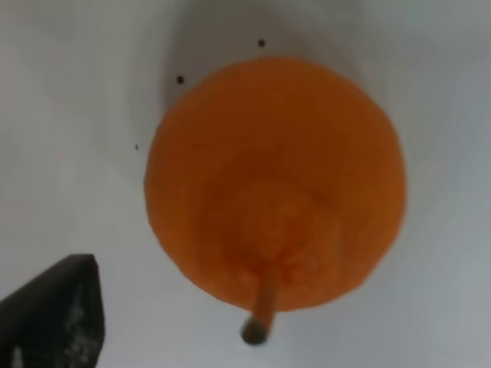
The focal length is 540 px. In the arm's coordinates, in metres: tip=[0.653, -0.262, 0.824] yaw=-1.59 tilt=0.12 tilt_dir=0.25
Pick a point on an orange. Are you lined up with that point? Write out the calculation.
Orange: at (276, 183)
Where the gripper would land: (308, 257)
Error right in the image ≈ -0.008 m
Error up in the image ≈ 0.017 m
Image right, in the arm's axes = (cos(yaw), sin(yaw)) = (cos(-1.59), sin(-1.59)) = (-0.019, -1.000)
Image up, in the arm's axes = (-sin(yaw), cos(yaw)) = (1.000, -0.019)
Move = error right × image right + error up × image up = -0.008 × (-0.019, -1.000) + 0.017 × (1.000, -0.019) = (0.017, 0.008) m
Target = tip + move = (0.653, -0.262) + (0.017, 0.008) = (0.670, -0.254) m
Length of the move = √(0.017² + 0.008²) = 0.019 m
Lined up (within 0.02 m)? 0.019 < 0.02, so yes
